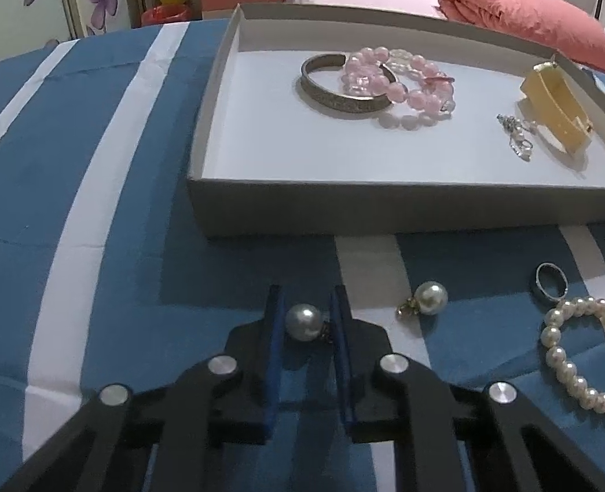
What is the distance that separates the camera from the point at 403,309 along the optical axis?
0.135 m

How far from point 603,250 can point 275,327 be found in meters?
0.196

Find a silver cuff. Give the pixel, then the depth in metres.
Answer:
(338, 97), 0.200 metres

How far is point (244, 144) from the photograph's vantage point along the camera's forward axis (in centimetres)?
18.3

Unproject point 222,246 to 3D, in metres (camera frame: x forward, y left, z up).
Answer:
(0.148, 0.034, -0.001)

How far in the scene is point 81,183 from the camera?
0.539ft

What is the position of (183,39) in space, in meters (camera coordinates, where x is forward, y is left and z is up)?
(0.265, 0.108, 0.181)

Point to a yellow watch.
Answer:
(556, 105)

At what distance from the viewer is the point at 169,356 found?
0.120 m

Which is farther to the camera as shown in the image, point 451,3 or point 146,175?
point 451,3

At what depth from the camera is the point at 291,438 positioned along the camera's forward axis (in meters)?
0.107

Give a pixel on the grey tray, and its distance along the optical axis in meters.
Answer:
(425, 203), 0.136 meters

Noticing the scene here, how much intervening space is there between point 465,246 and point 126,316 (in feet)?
0.493

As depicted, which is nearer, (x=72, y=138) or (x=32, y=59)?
(x=72, y=138)

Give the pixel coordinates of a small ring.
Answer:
[551,281]

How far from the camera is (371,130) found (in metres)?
0.197

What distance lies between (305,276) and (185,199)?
0.069m

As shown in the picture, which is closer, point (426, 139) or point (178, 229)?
point (178, 229)

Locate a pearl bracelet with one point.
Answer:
(551,345)

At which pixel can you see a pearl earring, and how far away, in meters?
[304,322], 0.120 meters

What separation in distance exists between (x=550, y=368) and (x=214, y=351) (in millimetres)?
138

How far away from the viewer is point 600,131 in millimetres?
225

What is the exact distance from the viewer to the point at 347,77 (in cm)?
22.1
